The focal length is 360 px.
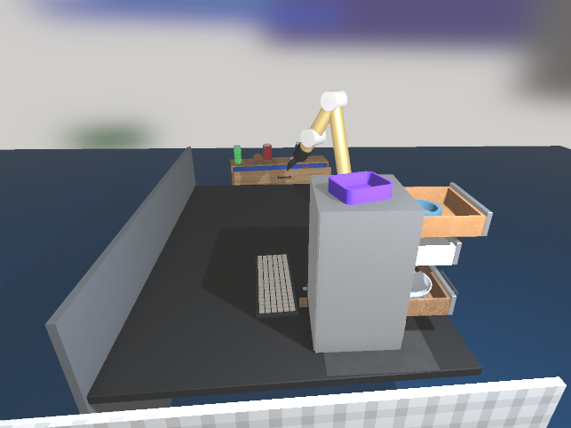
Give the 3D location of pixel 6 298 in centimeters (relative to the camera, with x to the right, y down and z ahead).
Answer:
(-164.5, 50.6, 223.2)

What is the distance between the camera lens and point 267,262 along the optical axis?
1371mm

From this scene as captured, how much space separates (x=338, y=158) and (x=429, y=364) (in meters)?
0.866

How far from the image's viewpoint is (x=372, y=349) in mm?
966

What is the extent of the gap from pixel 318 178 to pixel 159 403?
107.5cm

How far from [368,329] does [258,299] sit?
383 millimetres

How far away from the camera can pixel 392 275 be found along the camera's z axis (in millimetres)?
866

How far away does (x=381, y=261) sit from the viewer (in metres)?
0.848

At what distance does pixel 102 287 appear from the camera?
97.4cm

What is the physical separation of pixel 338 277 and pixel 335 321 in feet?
0.447

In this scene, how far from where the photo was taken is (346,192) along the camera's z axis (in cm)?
82.0

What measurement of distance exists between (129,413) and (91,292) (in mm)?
384

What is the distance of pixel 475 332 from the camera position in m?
1.865

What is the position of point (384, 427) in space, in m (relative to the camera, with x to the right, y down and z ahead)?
(0.191, 0.409, 0.663)

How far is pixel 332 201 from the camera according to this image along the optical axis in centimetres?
85.0

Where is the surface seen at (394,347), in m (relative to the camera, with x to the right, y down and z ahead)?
(0.304, 0.370, 0.965)

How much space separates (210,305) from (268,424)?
1.874ft

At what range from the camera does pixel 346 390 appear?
1565 mm
